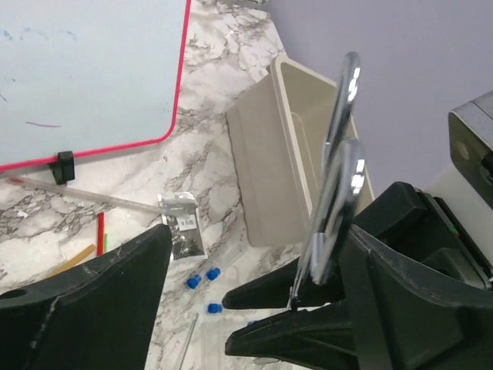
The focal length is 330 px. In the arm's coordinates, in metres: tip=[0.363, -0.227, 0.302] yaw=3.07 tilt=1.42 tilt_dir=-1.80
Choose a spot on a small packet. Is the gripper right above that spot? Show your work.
Small packet: pixel (179, 204)
Where the gripper would land: (55, 304)
Gap right in the picture ≈ 0.114 m
Gap up in the picture ≈ 0.143 m
Picture right, in the arm's axes = (cos(yaw), sin(yaw)) = (cos(3.07), sin(3.07)) = (-0.997, 0.072)
Picture up, in the arm's axes = (-sin(yaw), cos(yaw)) = (-0.072, -0.997)
Move = gap right × picture right + gap up × picture up = 0.114 × (-0.997, 0.072) + 0.143 × (-0.072, -0.997) = (-0.124, -0.134) m
Target = tip + move = (0.363, -0.227) + (-0.124, -0.134) = (0.239, -0.361) m
Length of the move = √((-0.124)² + (-0.134)²) = 0.183 m
Lined up (within 0.02 m)? 0.183 ≥ 0.02, so no
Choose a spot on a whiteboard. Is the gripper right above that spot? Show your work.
Whiteboard: pixel (61, 67)
Where the gripper would land: (55, 304)
Gap right in the picture ≈ -0.074 m
Gap up in the picture ≈ 0.184 m
Picture right, in the arm's axes = (cos(yaw), sin(yaw)) = (cos(3.07), sin(3.07)) = (-0.997, 0.072)
Picture up, in the arm's axes = (-sin(yaw), cos(yaw)) = (-0.072, -0.997)
Move = gap right × picture right + gap up × picture up = -0.074 × (-0.997, 0.072) + 0.184 × (-0.072, -0.997) = (0.061, -0.189) m
Target = tip + move = (0.363, -0.227) + (0.061, -0.189) = (0.424, -0.416) m
Length of the move = √(0.061² + (-0.189)²) = 0.199 m
Lined up (within 0.02 m)? 0.199 ≥ 0.02, so no
